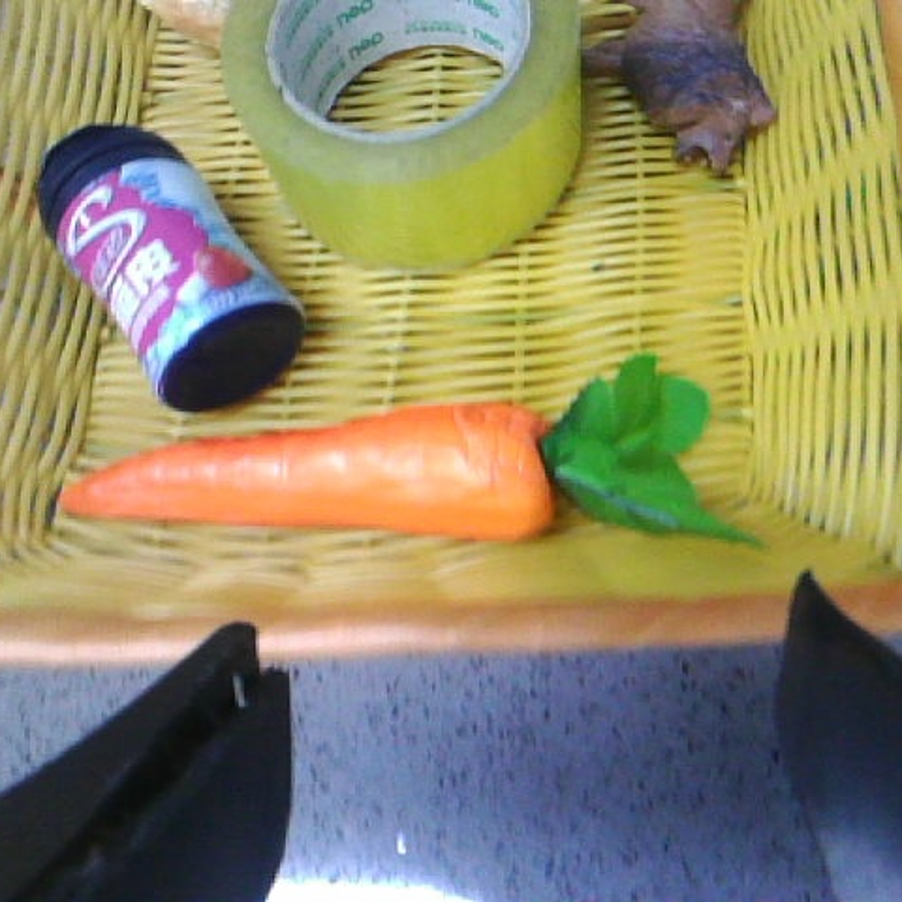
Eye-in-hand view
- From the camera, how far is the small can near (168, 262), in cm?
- 26.1 cm.
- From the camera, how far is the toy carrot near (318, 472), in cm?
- 25.3 cm.
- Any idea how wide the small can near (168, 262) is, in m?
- 0.043 m.
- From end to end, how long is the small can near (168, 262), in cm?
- 9.2 cm.
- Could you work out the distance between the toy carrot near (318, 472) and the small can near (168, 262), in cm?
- 7.4 cm.
